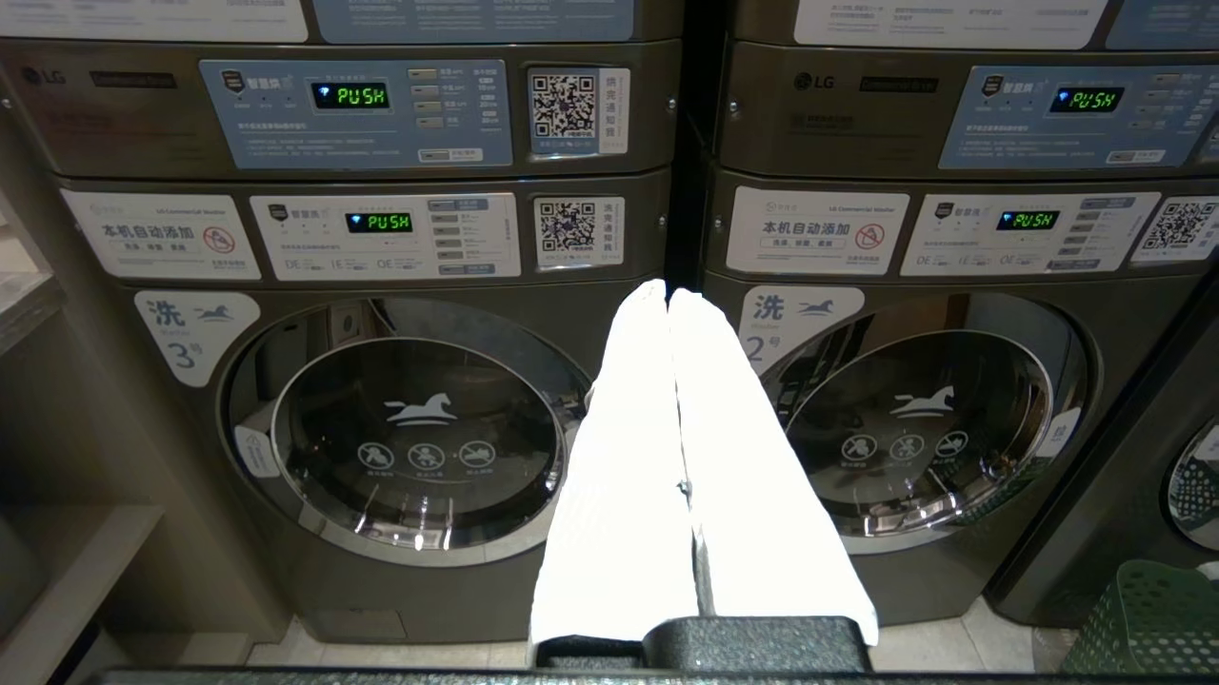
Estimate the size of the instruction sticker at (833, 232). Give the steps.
Actual size: about 19.3 cm
Edge pixels: (730, 228), (897, 236)
Size in pixels = sqrt((897 - 730)^2 + (236 - 228)^2) = 167 px
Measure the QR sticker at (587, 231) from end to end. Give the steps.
Actual size: about 9.7 cm
Edge pixels: (537, 233), (622, 231)
Size in pixels = sqrt((622 - 537)^2 + (233 - 231)^2) = 85 px
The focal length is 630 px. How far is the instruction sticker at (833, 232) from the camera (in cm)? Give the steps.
Distance = focal length * actual size / size in pixels = 630 * 19.3 / 167 = 72.8 cm
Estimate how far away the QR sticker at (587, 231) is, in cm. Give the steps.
Distance = focal length * actual size / size in pixels = 630 * 9.7 / 85 = 71.9 cm
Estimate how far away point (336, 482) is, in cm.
97.8
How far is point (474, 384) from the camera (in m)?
0.862
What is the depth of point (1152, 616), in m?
1.043
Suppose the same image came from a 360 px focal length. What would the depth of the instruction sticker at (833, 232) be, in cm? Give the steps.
Distance = focal length * actual size / size in pixels = 360 * 19.3 / 167 = 41.6 cm
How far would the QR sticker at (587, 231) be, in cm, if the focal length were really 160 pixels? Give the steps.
Distance = focal length * actual size / size in pixels = 160 * 9.7 / 85 = 18.3 cm
